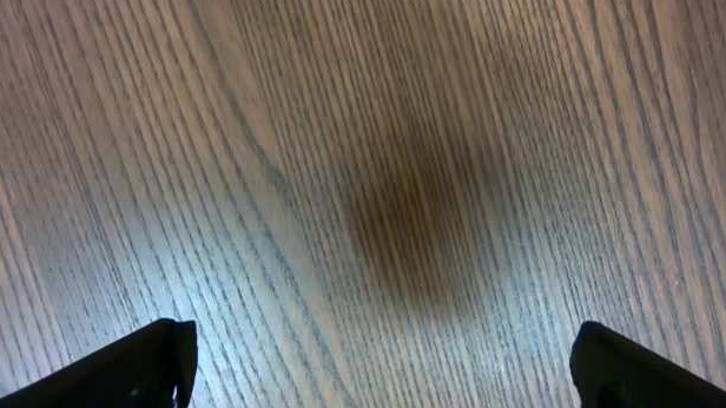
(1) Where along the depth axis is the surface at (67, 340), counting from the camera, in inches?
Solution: It's roughly 6.7in from the lens.
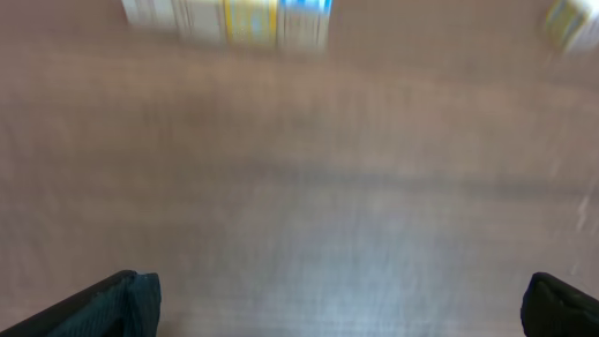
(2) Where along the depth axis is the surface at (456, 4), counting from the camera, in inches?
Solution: It's roughly 10.7in from the lens.
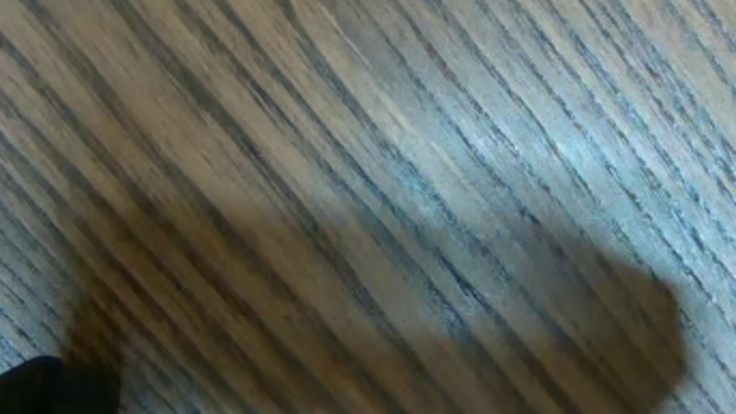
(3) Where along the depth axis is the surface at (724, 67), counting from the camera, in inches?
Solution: It's roughly 4.1in from the lens.
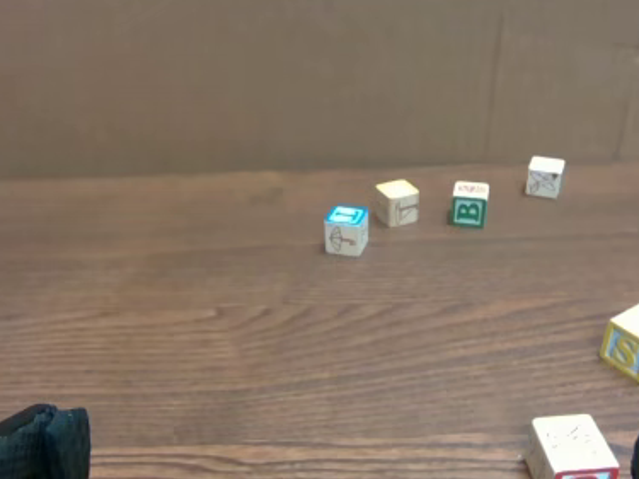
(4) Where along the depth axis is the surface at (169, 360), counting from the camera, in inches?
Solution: It's roughly 14.0in from the lens.
